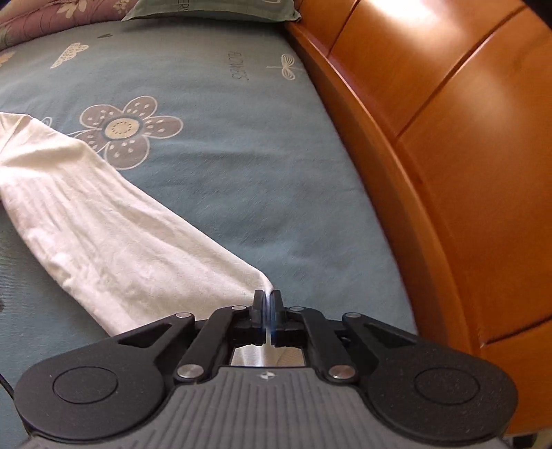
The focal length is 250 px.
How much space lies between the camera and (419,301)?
9.46 inches

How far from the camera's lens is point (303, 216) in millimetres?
252

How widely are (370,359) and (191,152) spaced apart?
25.3 centimetres

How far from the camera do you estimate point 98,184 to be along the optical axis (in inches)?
7.22

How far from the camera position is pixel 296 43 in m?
0.449

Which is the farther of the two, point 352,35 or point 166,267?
point 352,35

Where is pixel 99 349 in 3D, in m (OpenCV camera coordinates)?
(-0.049, 0.033, 0.058)

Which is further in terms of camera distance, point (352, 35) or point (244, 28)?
point (244, 28)

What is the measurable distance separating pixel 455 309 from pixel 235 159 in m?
0.276

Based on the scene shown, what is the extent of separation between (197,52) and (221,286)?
438 mm

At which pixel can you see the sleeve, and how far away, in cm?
(114, 235), 16.9 cm

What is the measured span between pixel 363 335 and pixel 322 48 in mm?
522

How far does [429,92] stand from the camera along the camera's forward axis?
0.222 metres

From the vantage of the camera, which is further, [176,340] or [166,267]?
[166,267]

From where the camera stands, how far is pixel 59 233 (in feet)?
0.510

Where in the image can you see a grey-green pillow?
(210, 8)

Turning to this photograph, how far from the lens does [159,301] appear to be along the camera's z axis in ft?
0.498

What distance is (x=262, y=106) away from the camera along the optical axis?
326mm

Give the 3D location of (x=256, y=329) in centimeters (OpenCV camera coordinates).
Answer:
(-0.4, 3.5, 9.3)
